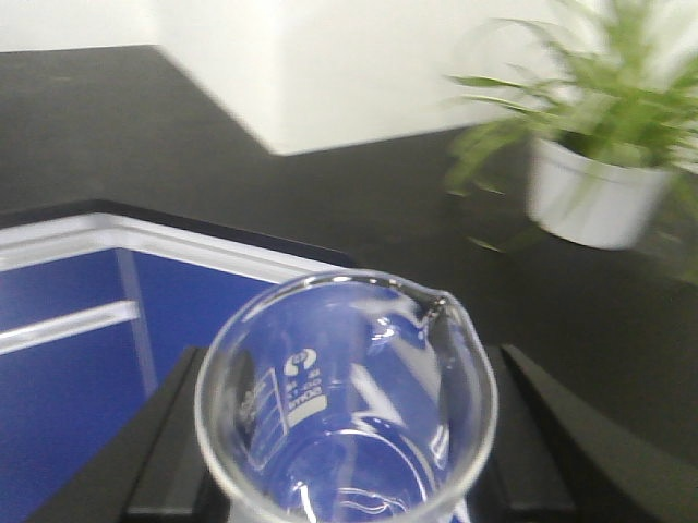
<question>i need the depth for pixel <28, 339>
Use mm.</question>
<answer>I'd say 797 mm.</answer>
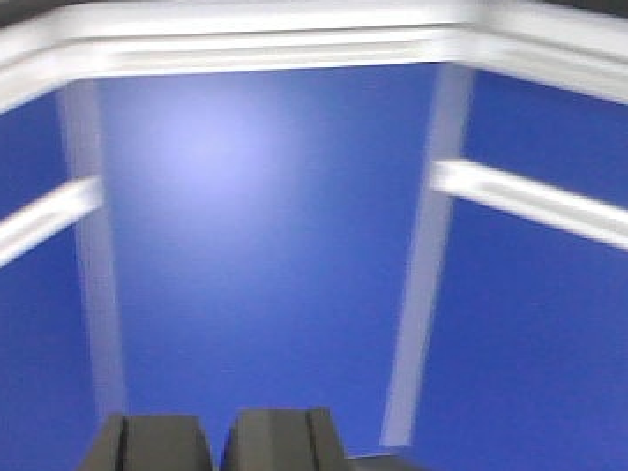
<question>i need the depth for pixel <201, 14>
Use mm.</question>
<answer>I'd say 770 mm.</answer>
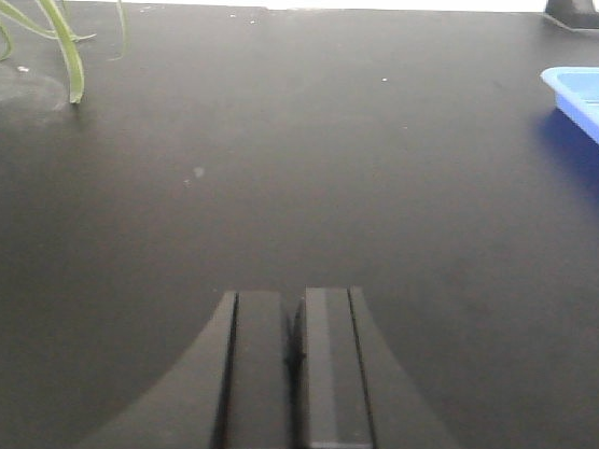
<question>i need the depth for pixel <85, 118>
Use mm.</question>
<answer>I'd say 485 mm.</answer>
